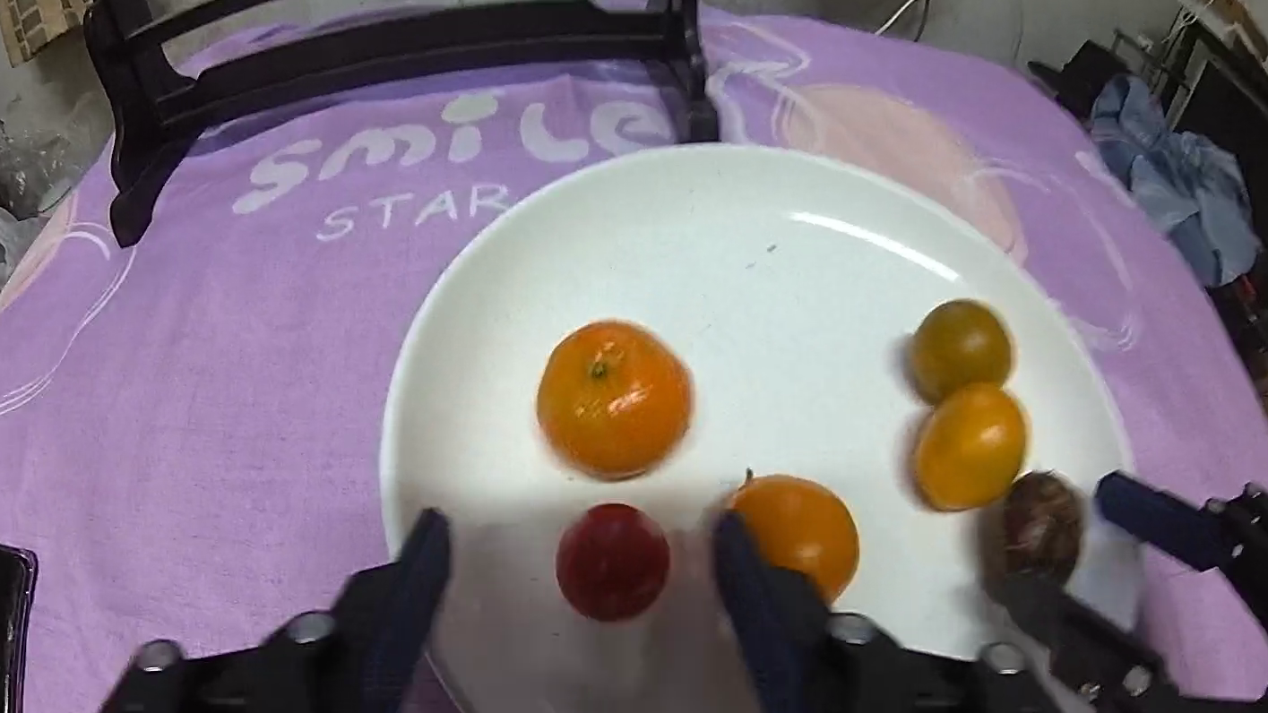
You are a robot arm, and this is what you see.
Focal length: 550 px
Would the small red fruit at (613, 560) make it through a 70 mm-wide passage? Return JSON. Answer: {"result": true}
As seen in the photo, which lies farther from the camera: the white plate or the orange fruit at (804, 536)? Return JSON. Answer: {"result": "white plate"}
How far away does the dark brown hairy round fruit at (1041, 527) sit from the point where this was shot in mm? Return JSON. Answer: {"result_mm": 120}
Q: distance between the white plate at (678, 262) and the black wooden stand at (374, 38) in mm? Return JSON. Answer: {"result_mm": 224}
